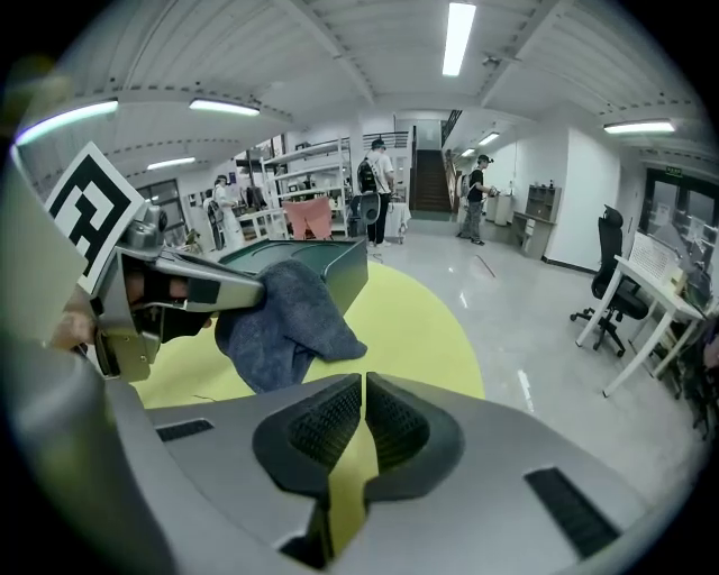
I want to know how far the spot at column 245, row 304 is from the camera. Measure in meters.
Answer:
Roughly 0.14 meters
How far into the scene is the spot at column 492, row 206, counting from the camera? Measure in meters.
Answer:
Roughly 3.45 meters
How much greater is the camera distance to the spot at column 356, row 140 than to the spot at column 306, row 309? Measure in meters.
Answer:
Roughly 2.62 meters
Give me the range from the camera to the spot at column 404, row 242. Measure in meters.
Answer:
Roughly 2.96 meters
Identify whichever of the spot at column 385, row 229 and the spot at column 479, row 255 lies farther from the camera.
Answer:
The spot at column 385, row 229
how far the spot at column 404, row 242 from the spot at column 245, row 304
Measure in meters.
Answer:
Roughly 3.08 meters
